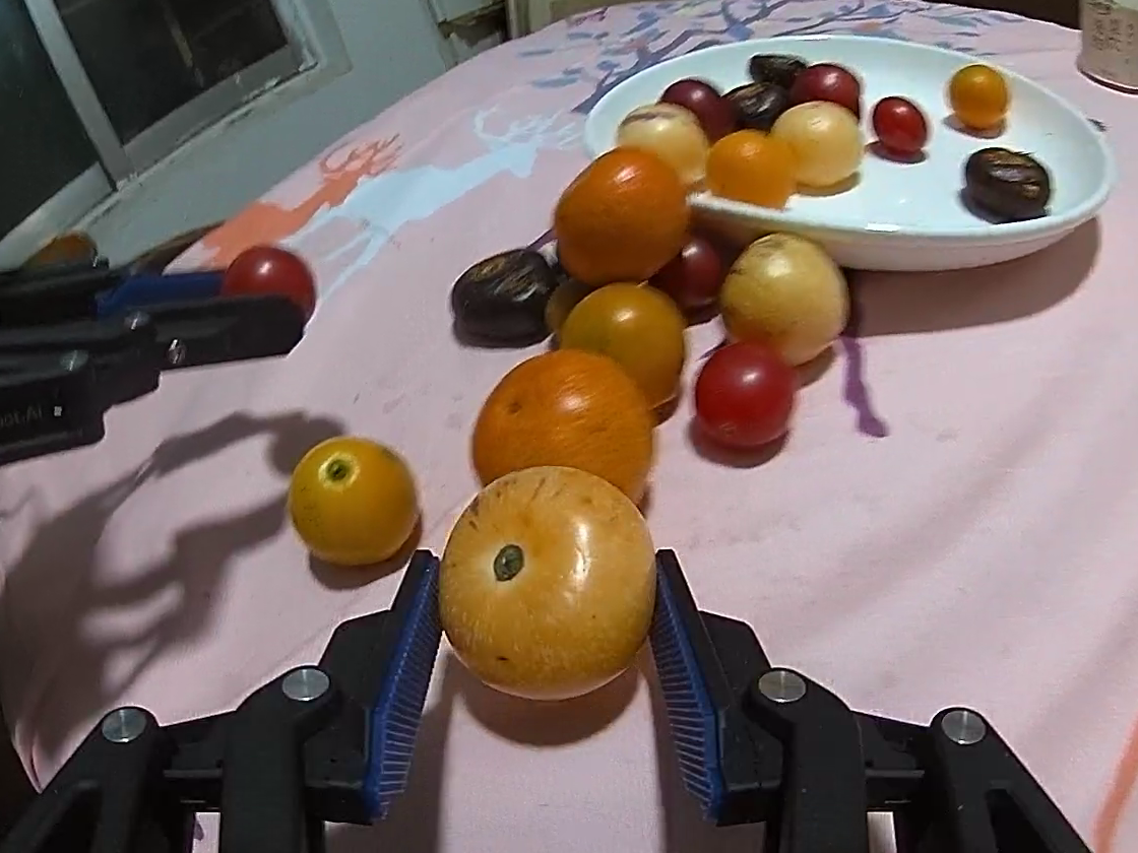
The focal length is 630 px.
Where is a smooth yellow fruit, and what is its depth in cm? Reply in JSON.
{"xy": [353, 499], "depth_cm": 15.6}
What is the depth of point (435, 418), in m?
0.212
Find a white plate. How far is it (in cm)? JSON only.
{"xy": [906, 238], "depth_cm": 16.1}
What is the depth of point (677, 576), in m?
0.107
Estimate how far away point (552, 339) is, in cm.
22.5
